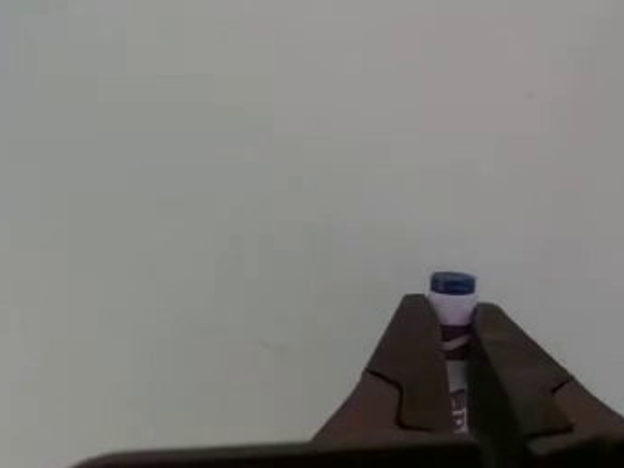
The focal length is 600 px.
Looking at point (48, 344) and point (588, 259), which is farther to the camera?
point (48, 344)

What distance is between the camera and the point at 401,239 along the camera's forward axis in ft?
0.470

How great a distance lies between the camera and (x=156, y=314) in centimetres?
15.6

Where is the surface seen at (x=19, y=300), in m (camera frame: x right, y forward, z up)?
(-0.074, 0.165, -0.017)

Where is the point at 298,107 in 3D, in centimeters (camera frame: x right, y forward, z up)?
(-0.3, 15.1, 3.2)

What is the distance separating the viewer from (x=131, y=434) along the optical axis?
0.512 feet

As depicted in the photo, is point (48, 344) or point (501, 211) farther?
point (48, 344)

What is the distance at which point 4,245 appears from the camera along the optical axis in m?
0.167

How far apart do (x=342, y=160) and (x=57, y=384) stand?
0.092 metres

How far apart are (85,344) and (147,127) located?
0.057 metres

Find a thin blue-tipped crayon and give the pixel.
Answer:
[450, 290]

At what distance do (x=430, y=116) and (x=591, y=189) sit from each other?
43mm

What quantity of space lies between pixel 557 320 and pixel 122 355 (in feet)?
0.353

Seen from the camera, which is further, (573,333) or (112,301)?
(112,301)

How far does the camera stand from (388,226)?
14.4cm

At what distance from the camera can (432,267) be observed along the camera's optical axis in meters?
0.141

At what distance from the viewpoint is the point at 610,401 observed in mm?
130

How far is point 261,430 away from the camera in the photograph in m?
0.148
